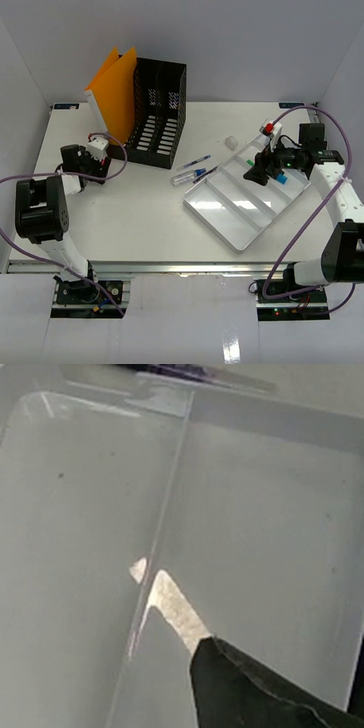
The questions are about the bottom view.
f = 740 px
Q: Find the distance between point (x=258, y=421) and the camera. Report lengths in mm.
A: ~321 mm
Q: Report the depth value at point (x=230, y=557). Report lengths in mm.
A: ~318 mm
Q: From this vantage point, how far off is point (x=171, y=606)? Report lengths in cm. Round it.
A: ~31 cm
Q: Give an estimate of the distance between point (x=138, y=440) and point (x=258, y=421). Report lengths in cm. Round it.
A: ~5 cm
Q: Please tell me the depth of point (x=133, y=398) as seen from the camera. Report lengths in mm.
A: ~331 mm
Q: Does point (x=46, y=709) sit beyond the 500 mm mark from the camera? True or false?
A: false
